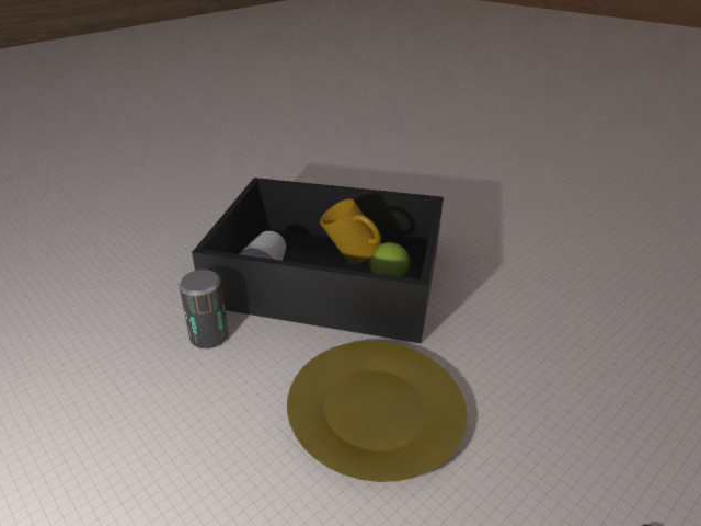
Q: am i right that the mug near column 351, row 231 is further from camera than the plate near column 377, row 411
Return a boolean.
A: True
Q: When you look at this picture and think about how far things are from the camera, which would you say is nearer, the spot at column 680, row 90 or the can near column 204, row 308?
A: can near column 204, row 308
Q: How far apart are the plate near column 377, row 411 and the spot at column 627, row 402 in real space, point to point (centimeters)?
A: 36.3
